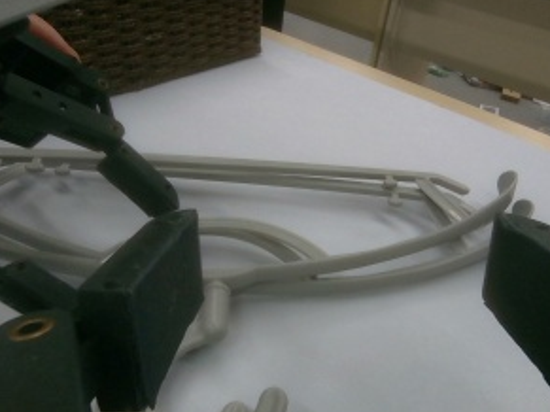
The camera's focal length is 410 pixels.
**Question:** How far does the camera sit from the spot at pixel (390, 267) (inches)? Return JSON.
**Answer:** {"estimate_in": 10.0}

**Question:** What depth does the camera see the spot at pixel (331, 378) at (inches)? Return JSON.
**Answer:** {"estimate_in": 7.6}

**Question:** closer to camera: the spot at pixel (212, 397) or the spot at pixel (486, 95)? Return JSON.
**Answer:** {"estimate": "spot at pixel (212, 397)"}

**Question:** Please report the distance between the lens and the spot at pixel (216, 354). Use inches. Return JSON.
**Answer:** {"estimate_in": 7.9}

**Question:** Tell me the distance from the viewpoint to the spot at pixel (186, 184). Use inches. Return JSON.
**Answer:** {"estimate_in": 12.1}

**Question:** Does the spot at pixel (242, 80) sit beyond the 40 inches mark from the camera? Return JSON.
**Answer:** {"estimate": false}

